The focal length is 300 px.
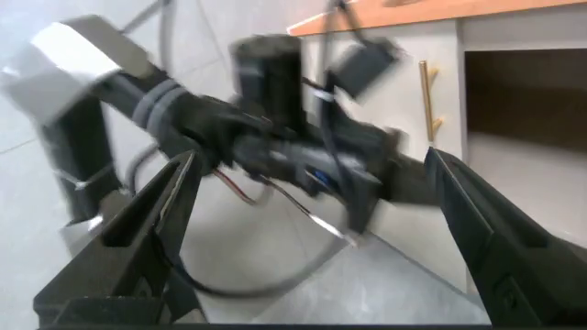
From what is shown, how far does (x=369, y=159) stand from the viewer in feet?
0.756

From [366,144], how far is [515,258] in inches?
6.57

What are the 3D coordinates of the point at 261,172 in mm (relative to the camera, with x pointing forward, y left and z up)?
(278, 28, -8)

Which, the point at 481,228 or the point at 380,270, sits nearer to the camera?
the point at 481,228

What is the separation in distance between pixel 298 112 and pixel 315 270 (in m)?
0.948

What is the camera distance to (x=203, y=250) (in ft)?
2.846

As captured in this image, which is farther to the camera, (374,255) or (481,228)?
(374,255)

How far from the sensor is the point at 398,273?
92.8cm

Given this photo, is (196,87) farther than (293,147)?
Yes

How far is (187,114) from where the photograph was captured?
29.2cm

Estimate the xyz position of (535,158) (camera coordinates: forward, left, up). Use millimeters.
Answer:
(605, -496, 13)

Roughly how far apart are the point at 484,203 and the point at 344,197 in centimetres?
14.9

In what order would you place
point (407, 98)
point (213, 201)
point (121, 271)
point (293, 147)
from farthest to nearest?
point (213, 201) → point (407, 98) → point (293, 147) → point (121, 271)

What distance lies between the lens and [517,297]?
71mm

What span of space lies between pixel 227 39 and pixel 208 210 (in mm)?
458

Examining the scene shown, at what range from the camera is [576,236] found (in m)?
0.468

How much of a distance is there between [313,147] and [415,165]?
0.085 meters

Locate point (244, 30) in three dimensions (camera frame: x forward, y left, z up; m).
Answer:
(0.776, 0.124, 0.349)

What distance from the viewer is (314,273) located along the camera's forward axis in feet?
3.563

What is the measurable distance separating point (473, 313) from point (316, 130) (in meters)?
0.759

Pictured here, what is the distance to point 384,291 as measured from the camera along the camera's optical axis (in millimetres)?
912

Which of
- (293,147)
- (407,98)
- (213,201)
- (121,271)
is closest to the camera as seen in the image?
(121,271)

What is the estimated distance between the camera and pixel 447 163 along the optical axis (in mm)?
108
